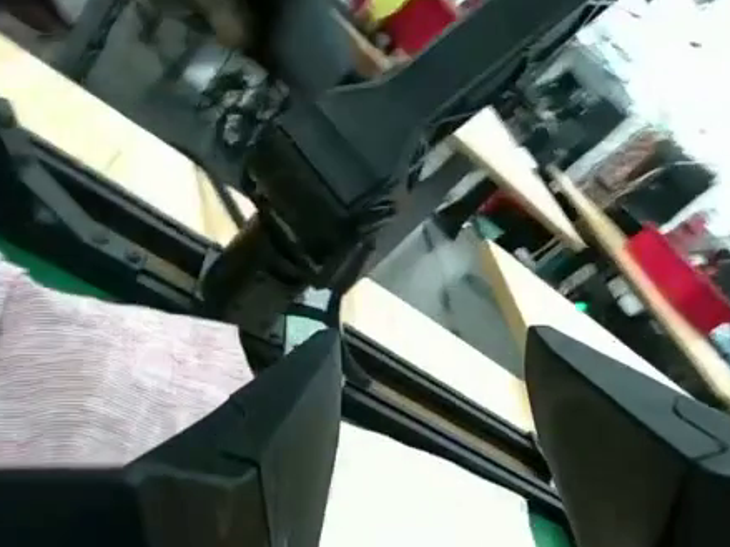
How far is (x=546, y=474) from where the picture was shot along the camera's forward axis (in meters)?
0.514

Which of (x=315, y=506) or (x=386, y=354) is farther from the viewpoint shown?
(x=386, y=354)

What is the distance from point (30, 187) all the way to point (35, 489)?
0.966ft

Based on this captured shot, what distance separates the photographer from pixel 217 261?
349 millimetres

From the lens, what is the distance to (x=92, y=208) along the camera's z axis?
0.342 meters

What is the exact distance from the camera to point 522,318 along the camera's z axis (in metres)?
0.831

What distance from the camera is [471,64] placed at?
0.276 m

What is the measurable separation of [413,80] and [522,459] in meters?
0.379

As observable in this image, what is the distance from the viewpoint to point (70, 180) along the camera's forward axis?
0.333 meters

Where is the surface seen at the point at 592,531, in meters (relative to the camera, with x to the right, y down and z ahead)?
(0.034, 0.038, 0.080)

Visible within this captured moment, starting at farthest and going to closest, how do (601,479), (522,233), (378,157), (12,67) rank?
1. (522,233)
2. (12,67)
3. (378,157)
4. (601,479)

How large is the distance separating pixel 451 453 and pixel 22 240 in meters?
0.331

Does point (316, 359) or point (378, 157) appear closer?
point (316, 359)

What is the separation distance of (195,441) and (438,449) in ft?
1.284

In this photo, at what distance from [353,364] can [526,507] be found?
0.215 metres

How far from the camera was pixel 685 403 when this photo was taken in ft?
0.239

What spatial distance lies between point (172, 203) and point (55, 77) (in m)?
0.143

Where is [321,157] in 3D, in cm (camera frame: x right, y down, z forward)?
(-2.1, -5.7, 26.8)

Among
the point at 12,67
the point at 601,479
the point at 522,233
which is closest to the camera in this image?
the point at 601,479

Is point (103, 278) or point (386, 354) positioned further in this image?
point (386, 354)

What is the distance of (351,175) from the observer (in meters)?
0.268

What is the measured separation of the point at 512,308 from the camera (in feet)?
2.842

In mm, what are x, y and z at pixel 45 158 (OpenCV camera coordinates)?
(-190, -68, 326)
